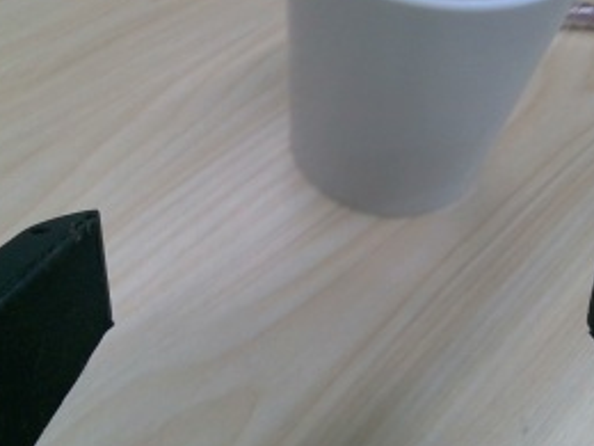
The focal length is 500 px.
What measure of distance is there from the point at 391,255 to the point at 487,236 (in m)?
0.039

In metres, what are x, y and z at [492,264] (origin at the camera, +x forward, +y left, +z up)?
(0.184, -0.073, -0.015)

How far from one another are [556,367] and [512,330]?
0.056 feet

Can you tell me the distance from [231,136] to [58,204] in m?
0.075

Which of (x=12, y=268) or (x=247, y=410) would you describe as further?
(x=247, y=410)

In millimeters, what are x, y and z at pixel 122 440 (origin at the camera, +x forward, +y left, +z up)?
(154, 53, -66)

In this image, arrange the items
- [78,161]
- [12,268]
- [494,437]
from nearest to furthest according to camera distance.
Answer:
1. [12,268]
2. [494,437]
3. [78,161]

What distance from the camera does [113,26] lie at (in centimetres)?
25.0

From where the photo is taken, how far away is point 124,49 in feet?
0.791

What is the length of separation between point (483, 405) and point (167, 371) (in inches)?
4.01

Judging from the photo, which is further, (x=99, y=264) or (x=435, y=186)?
(x=435, y=186)

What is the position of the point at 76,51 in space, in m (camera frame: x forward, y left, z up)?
(0.240, 0.108, 0.084)

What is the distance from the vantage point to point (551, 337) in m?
0.170

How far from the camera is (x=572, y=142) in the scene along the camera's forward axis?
0.699 feet

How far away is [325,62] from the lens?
5.59 inches

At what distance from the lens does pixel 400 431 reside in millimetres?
155

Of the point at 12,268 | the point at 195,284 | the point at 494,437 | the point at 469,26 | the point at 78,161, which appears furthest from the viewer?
the point at 78,161

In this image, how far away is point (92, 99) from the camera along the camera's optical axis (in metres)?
0.224

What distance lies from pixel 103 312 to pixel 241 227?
0.109 metres

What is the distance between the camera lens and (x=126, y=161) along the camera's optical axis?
0.206m

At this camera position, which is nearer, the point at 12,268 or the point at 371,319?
the point at 12,268

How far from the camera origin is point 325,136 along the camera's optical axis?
0.170 metres

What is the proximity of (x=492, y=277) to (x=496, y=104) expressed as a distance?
0.066m
